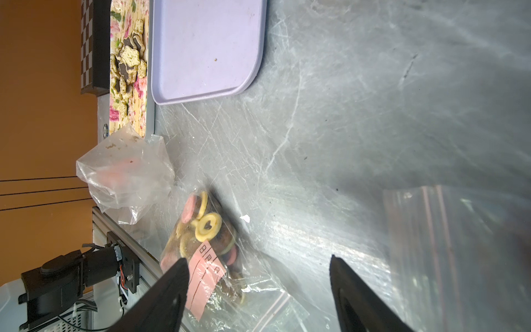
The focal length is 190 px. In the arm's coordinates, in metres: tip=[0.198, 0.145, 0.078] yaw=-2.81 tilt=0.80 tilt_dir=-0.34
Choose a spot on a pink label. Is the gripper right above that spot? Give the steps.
Pink label: pixel (201, 275)
Spot straight below the gripper: (314, 230)
Gap right in the image ≈ -0.098 m
Gap up in the image ≈ -0.053 m
Image right, in the arm's axes = (cos(yaw), sin(yaw)) = (cos(-2.81), sin(-2.81)) = (-0.946, -0.326)
Image up, in the arm's axes = (-sin(yaw), cos(yaw)) = (0.326, -0.946)
Move = gap right × image right + gap up × image up = -0.098 × (-0.946, -0.326) + (-0.053) × (0.326, -0.946) = (0.075, 0.082) m
Goal = tip + move = (0.198, 0.145) + (0.075, 0.082) = (0.273, 0.227) m
Distance to move = √(0.075² + 0.082²) = 0.111 m
Lined up (within 0.02 m)? 0.111 ≥ 0.02, so no
